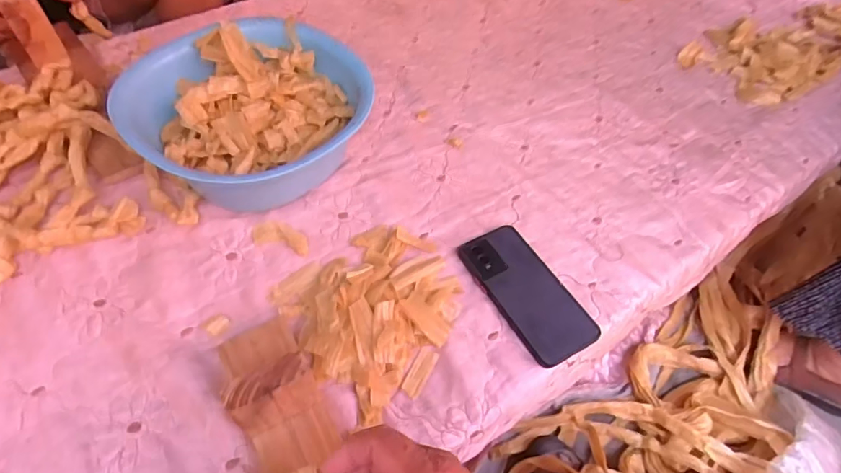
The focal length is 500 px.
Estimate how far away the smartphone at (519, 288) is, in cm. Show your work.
Edges: (484, 233), (575, 353)
True size across the line of sight ≈ 16.5 cm
Apparent size = sqrt((575 - 484)^2 + (353 - 233)^2) = 151 px
Distance = focal length * true size / apparent size = 500 * 16.5 / 151 = 54.6 cm
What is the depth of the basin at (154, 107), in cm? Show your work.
Edges: (105, 109), (371, 109)
True size across the line of sight ≈ 32.5 cm
Apparent size = 371 - 105 = 266 px
Distance = focal length * true size / apparent size = 500 * 32.5 / 266 = 61.1 cm
